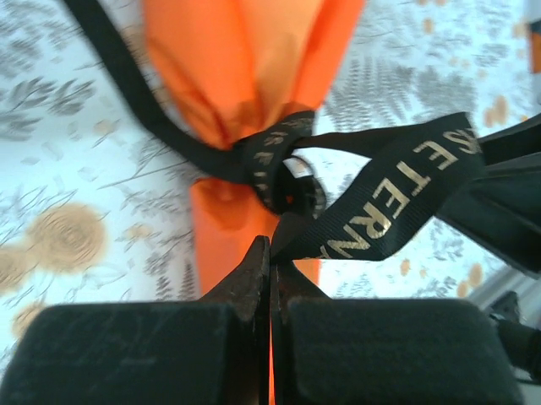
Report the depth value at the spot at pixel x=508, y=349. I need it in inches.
About 18.1 in

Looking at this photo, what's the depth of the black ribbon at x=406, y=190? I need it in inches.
About 4.1 in

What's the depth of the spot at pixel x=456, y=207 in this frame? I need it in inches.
About 7.3 in

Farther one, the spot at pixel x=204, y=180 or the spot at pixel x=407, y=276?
The spot at pixel x=407, y=276

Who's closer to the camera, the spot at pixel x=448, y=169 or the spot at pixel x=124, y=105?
The spot at pixel x=448, y=169

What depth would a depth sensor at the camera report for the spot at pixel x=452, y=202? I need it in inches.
About 7.3 in

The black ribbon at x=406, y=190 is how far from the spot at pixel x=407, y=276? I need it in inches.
About 13.6 in

